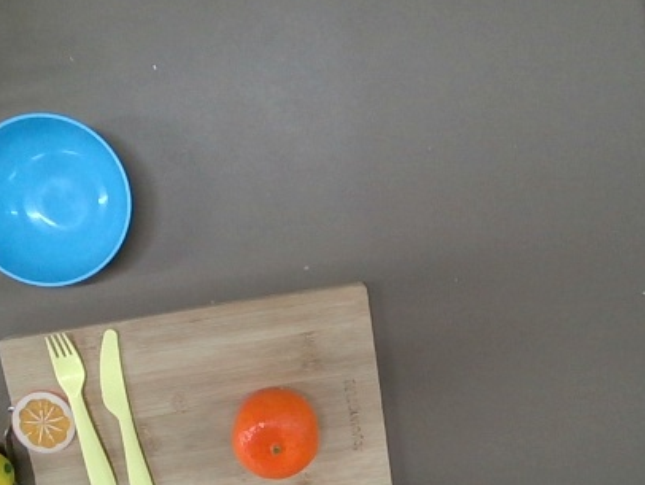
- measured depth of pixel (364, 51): 21.0 inches
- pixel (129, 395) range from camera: 20.8 inches
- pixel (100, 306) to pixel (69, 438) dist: 4.8 inches
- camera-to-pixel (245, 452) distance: 19.3 inches
